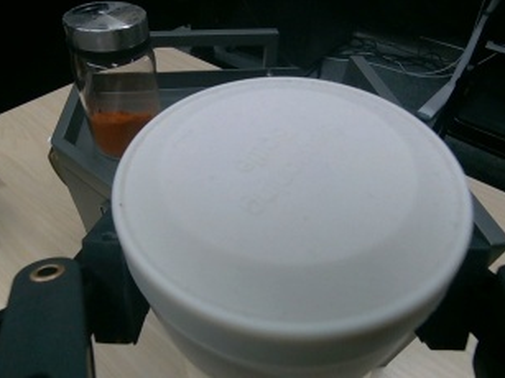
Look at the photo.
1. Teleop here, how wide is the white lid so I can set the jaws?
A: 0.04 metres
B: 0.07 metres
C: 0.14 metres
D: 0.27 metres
B: 0.07 metres
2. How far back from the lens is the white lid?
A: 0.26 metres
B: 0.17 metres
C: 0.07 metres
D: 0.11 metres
C: 0.07 metres
